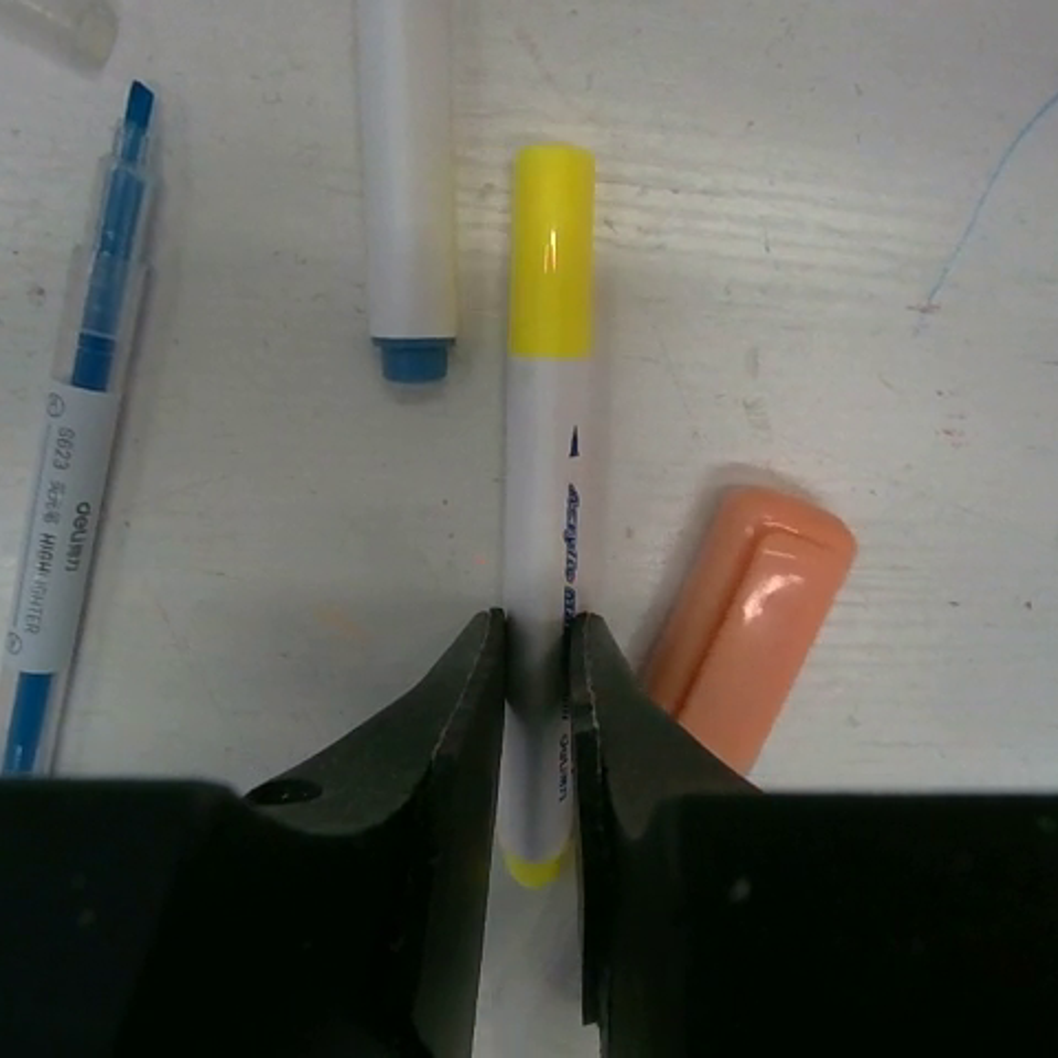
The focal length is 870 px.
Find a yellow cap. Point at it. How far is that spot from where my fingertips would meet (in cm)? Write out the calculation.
Where the fingertips would meet: pixel (541, 638), depth: about 14.9 cm
Yellow cap: pixel (556, 175), depth: about 12.6 cm
Forward = object depth - fingertip depth = 12.6 - 14.9 = -2.3 cm
Right of the fingertips: about 0.3 cm
Down from the fingertips: about -7.0 cm
Distance = sqrt(forward^2 + right^2 + down^2) = sqrt((-2.3)^2 + 0.3^2 + (-7.0)^2) = 7.4 cm
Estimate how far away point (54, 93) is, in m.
0.126
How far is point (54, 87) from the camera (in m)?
0.126
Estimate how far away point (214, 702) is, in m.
0.152
